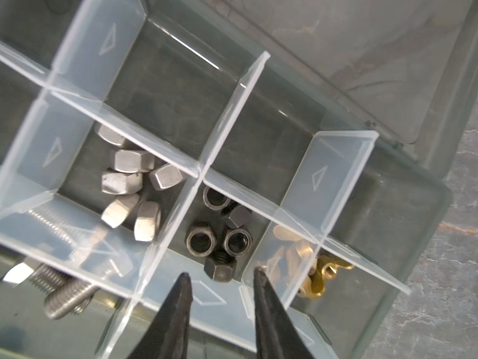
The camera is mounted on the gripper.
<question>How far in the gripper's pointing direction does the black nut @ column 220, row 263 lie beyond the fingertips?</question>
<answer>4.3 cm</answer>
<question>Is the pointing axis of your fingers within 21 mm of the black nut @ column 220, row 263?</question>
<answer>no</answer>
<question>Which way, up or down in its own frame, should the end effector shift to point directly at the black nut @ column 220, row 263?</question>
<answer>down</answer>
